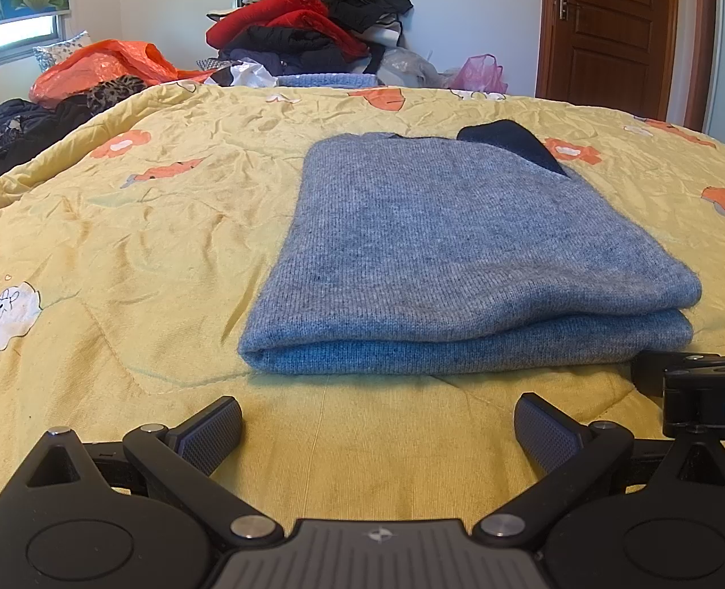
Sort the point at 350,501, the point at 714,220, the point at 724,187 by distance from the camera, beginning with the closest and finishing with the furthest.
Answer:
the point at 350,501
the point at 714,220
the point at 724,187

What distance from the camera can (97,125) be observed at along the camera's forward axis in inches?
20.93

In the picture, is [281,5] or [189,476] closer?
[189,476]

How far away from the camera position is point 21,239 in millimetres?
274

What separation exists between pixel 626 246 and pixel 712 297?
98 millimetres

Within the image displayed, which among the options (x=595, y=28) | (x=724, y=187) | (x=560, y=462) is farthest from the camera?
(x=595, y=28)

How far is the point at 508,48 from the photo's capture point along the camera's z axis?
2043mm

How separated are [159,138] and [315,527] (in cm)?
56.7

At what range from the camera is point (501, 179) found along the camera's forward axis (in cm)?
23.1

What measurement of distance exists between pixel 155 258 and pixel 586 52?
8.491 ft

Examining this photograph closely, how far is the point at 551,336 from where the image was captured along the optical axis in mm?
159

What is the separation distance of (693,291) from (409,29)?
243.2cm

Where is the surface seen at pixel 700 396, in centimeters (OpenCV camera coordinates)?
(9.2, 2.8, 8.7)

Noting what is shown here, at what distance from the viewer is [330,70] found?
156.7cm

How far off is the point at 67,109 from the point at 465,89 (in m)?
1.869

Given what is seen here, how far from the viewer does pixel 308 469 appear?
13.1cm

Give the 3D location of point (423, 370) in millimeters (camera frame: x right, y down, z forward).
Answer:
(23, 30, 162)

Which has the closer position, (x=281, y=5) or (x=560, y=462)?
(x=560, y=462)

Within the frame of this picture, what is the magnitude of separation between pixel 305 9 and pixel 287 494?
72.32 inches

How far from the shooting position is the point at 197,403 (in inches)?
6.09

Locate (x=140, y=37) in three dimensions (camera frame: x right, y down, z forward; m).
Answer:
(-1.514, -1.732, 2.203)

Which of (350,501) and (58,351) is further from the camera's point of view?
(58,351)

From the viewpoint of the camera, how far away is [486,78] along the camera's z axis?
1889 millimetres
